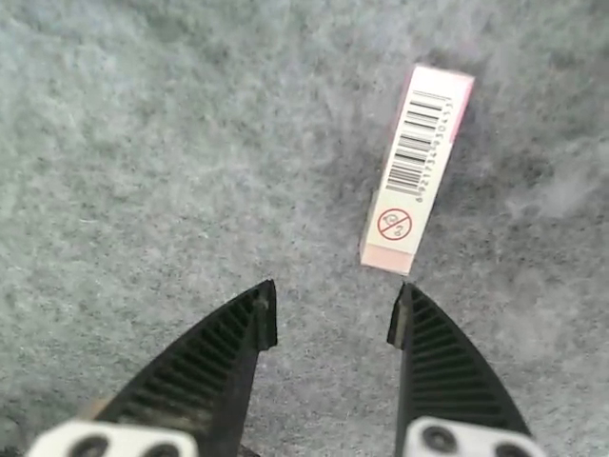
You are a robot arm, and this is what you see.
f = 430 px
range to the spot at pixel (x=535, y=39) - 12.0 centimetres
distance the spot at pixel (x=594, y=205) to the spot at pixel (x=535, y=69) - 5.0 centimetres
measured depth of the spot at pixel (x=431, y=272) - 15.2 centimetres
depth reading for the spot at pixel (x=193, y=221) - 14.5 centimetres
distance camera to the spot at pixel (x=594, y=205) - 14.1 centimetres
